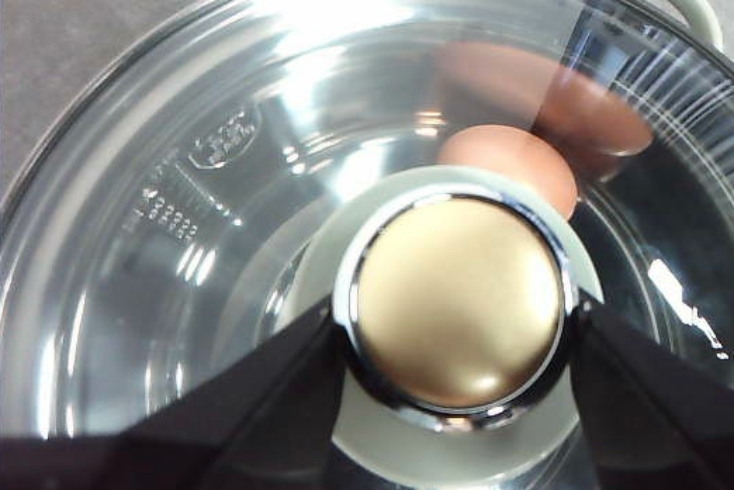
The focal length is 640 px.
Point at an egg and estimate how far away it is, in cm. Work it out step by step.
Position in the image: (506, 151)
Endpoints: (455, 135), (575, 187)
Size in the image = √((575 − 455)² + (187 − 135)²) = 131 px
Actual size ≈ 5.0 cm
Depth = focal length × actual size / size in the image = 640 × 5.0 / 131 = 24.4 cm
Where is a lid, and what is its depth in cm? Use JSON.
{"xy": [159, 225], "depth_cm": 20.2}
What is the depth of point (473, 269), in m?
0.110
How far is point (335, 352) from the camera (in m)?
0.114
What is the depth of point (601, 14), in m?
0.217
